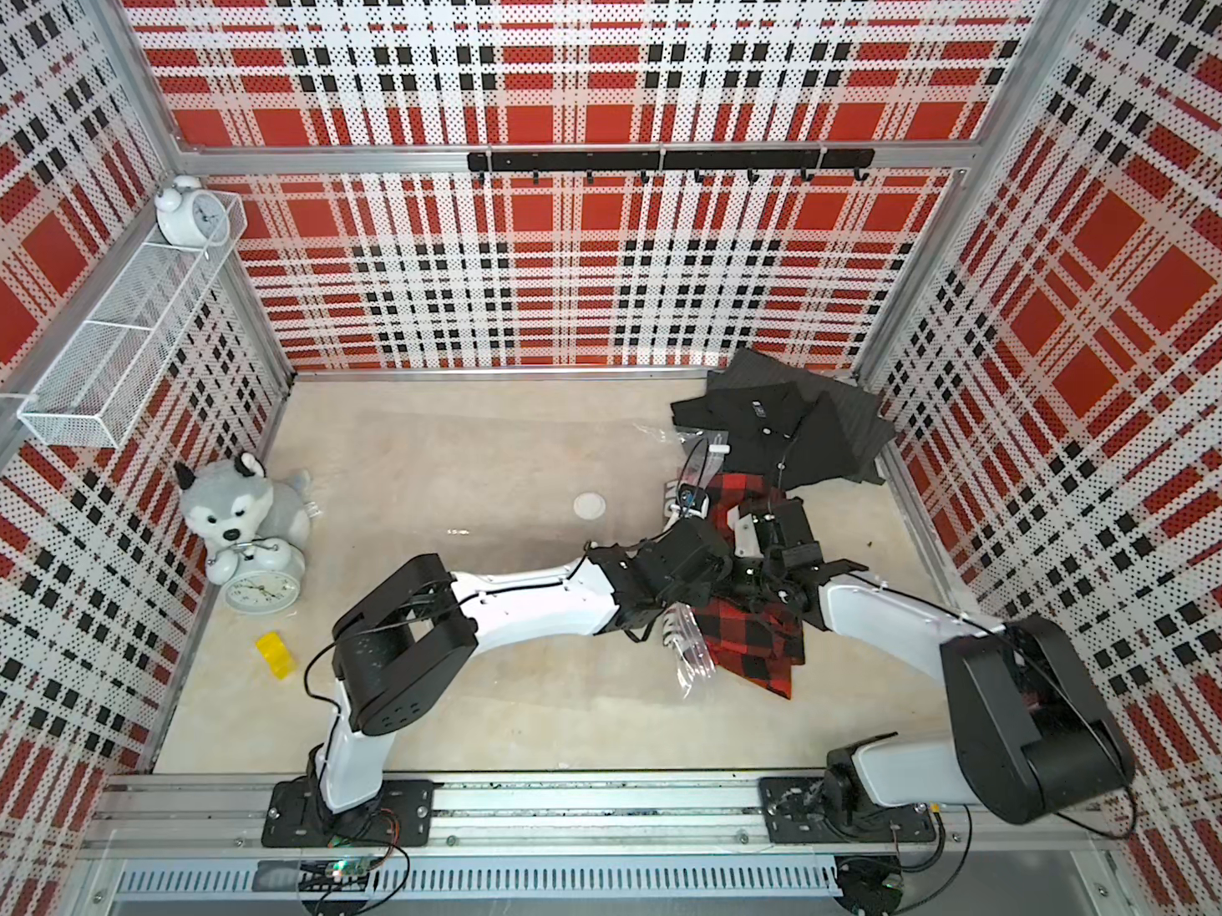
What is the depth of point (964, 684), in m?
0.454
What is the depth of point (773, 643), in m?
0.845
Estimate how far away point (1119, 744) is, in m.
0.436
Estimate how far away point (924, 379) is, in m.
1.092
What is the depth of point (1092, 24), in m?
0.753
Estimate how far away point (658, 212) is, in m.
1.019
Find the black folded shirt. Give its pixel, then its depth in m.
(787, 424), 1.112 m
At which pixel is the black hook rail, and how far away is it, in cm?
(805, 160), 89.9 cm
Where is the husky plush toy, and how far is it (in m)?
(233, 502), 0.824 m
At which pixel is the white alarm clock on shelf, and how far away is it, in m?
(191, 215), 0.810 m
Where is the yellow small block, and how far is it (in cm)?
(279, 659), 84.0 cm
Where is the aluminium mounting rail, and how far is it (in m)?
(134, 814), 0.788 m
